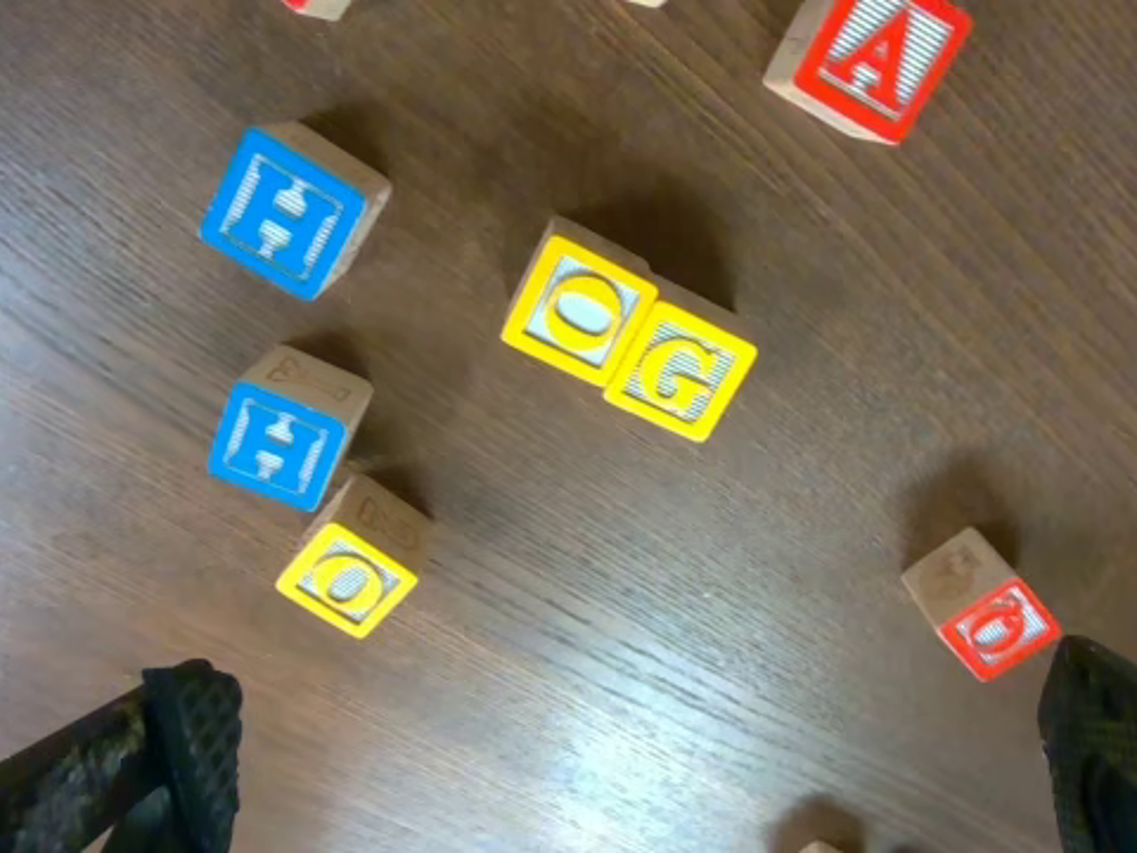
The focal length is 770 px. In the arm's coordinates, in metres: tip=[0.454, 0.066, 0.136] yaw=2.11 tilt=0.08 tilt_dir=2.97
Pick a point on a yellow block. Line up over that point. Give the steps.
Yellow block: at (688, 363)
Spot straight below the gripper: (590, 387)
Gap right in the image ~ 0.025 m
Gap up in the image ~ 0.006 m
Image right, in the arm's axes = (cos(yaw), sin(yaw)) = (cos(2.11), sin(2.11)) = (-0.513, 0.858)
Image up, in the arm's axes = (-sin(yaw), cos(yaw)) = (-0.858, -0.513)
Move = gap right * image right + gap up * image up = 0.025 * (-0.513, 0.858) + 0.006 * (-0.858, -0.513) = (-0.018, 0.018) m
Target = tip + move = (0.454, 0.066) + (-0.018, 0.018) = (0.436, 0.084) m
Distance to move = sqrt((-0.018)**2 + 0.018**2) = 0.025 m
Lined up before moving (within 0.02 m)? 0.025 >= 0.02, so no
